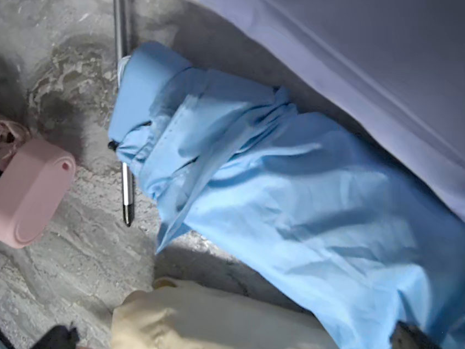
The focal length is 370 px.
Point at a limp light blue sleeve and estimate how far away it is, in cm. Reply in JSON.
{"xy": [253, 173], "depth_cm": 13.7}
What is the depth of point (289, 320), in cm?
17.5
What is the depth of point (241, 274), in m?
0.203
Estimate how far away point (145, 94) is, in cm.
14.9
